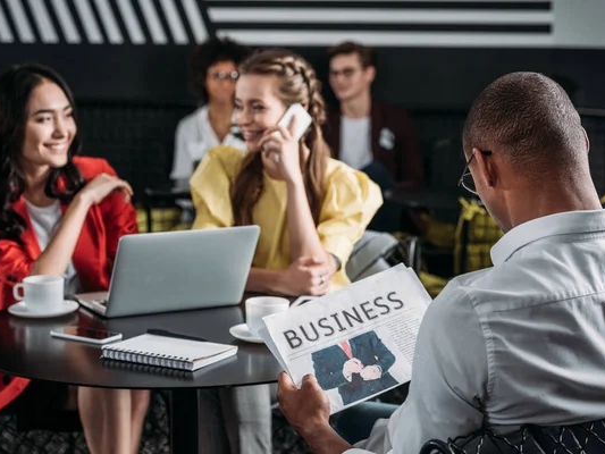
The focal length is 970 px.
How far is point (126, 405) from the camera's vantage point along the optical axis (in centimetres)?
259

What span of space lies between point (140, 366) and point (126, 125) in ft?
16.4

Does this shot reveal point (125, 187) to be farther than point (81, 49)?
No

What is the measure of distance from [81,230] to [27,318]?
2.00 feet

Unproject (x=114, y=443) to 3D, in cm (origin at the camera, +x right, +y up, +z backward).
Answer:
(-50, -57, -257)

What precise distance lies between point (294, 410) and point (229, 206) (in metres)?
1.31

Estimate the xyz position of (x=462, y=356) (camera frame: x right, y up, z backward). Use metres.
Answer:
(0.22, -0.18, -1.31)

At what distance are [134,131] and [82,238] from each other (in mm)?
3956

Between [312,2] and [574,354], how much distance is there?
5.82 metres

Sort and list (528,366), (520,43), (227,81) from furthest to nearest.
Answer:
1. (520,43)
2. (227,81)
3. (528,366)

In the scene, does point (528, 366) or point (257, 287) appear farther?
point (257, 287)

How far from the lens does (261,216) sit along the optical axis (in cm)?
296

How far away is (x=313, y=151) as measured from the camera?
9.83 ft

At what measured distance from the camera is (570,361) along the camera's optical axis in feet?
4.46

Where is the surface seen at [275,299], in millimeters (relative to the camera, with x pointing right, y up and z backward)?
(-62, -165, -2229)

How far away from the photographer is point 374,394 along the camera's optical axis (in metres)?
1.72

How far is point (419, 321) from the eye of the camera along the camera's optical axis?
1.86m

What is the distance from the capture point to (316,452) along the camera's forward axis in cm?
166

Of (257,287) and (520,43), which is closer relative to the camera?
(257,287)

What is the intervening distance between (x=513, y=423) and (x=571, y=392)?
9 cm

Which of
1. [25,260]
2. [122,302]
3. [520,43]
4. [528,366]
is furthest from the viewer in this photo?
[520,43]

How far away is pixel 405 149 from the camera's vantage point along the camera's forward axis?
20.9 ft

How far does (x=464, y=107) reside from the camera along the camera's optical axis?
22.5ft
